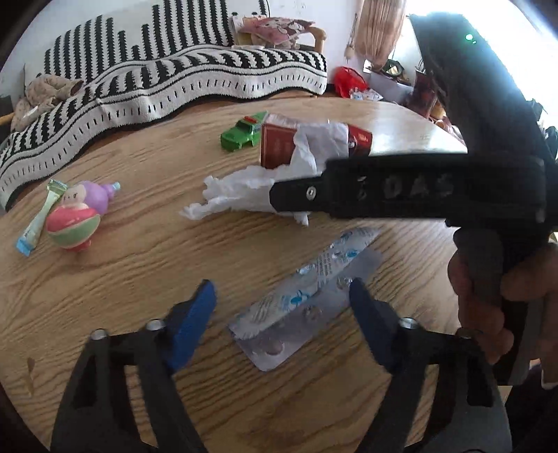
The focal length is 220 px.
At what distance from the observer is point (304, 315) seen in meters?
0.121

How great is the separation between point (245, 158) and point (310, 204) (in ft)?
0.438

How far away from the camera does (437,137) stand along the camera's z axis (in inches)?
14.80

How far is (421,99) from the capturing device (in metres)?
1.682

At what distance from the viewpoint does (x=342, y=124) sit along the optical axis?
0.142 m

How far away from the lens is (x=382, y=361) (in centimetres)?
6.4

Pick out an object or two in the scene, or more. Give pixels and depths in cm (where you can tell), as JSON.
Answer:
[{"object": "blister pack", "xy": [299, 303]}, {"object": "table", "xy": [104, 278], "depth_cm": 11.5}]

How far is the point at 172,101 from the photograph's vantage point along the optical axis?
594 millimetres

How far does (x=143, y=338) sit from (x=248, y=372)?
62 millimetres

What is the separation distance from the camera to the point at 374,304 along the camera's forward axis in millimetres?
85

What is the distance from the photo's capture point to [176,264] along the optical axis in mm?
132

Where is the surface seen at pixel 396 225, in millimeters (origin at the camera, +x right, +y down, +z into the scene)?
(106, -1, 177)

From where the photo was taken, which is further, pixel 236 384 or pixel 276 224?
pixel 276 224

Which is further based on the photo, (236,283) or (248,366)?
(236,283)

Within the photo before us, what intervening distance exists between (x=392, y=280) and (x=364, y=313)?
6.6cm

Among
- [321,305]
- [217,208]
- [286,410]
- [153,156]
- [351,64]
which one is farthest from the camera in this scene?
[351,64]

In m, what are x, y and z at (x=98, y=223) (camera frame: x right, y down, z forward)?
(-0.141, -0.002, 0.122)

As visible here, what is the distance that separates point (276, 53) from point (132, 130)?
0.678m
